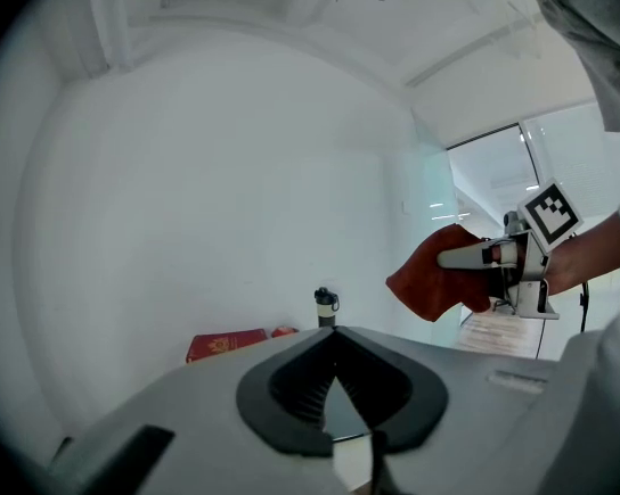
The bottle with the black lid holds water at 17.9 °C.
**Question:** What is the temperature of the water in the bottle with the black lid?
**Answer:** 17.9 °C

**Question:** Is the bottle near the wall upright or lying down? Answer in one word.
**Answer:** Upright

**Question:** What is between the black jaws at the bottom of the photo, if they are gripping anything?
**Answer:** Nothing is gripped

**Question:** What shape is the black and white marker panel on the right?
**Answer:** Square

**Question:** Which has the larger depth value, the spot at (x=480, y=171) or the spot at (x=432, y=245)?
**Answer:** the spot at (x=480, y=171)

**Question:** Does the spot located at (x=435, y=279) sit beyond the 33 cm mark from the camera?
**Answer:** no

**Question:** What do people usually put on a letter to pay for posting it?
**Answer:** A postage stamp

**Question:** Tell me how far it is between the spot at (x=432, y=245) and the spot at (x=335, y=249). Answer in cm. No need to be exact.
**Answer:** 64 cm

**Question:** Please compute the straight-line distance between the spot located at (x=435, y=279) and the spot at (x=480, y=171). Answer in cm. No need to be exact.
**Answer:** 313 cm

